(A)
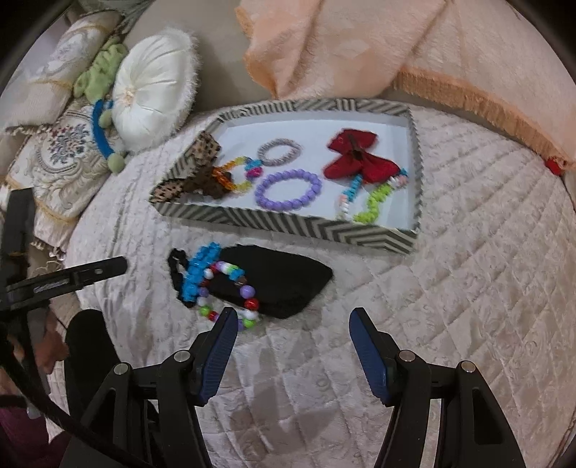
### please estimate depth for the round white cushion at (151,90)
0.347 m.

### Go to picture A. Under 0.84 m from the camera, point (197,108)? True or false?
True.

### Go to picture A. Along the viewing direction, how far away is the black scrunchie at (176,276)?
0.207 m.

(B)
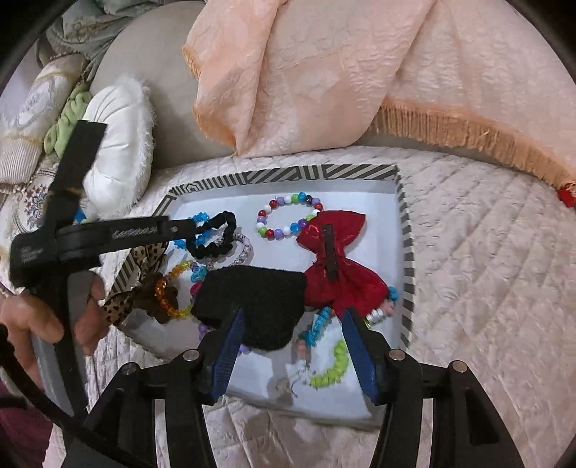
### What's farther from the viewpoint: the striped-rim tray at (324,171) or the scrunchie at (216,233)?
The scrunchie.

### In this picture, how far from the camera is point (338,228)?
0.195 m.

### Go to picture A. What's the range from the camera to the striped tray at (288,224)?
0.195 m.

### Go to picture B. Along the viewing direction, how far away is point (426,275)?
0.162 m.

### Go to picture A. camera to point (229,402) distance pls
0.147 m.

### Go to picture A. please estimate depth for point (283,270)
0.157 m.

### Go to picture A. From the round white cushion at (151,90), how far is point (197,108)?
0.198 m.

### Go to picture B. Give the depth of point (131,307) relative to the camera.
0.220 m.

